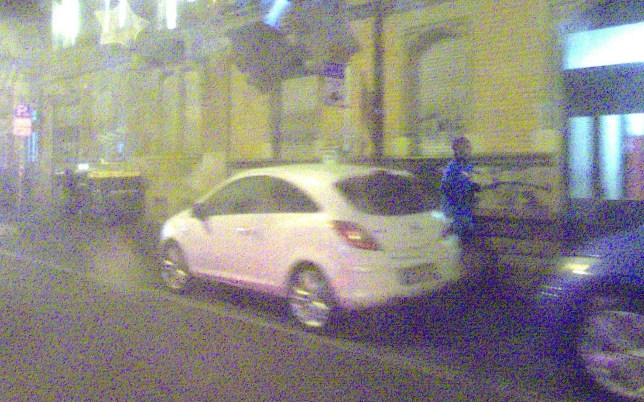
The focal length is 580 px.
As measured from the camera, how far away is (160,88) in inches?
613

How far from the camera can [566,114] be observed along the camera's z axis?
769 centimetres

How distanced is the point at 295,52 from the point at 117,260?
4.86 m

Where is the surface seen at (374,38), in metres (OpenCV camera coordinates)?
(0.91, -2.71, 9.85)

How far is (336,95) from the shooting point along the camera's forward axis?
9.85m

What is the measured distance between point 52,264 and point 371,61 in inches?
235

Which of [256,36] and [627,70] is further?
[256,36]

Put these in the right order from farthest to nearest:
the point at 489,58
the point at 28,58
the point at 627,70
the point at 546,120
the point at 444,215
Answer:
1. the point at 28,58
2. the point at 489,58
3. the point at 546,120
4. the point at 627,70
5. the point at 444,215

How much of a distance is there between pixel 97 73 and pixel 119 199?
521 cm

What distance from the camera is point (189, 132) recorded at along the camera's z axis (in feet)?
48.1

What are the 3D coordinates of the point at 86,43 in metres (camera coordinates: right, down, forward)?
(-7.34, -4.86, 19.04)

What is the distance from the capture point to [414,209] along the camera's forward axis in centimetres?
519

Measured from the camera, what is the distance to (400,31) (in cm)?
961

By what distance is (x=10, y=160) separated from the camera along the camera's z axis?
2512cm

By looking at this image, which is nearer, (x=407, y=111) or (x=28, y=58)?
(x=407, y=111)

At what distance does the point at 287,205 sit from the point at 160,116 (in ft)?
36.3

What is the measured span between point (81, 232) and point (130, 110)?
158 inches

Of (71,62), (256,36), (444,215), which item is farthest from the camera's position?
(71,62)

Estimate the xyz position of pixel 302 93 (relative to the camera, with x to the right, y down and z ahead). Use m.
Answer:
(-0.36, -2.08, 11.58)

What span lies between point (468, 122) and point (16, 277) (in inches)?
271

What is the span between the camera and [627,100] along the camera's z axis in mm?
7091

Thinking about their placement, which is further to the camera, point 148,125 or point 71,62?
point 71,62

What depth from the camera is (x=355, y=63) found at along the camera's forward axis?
10.0 metres
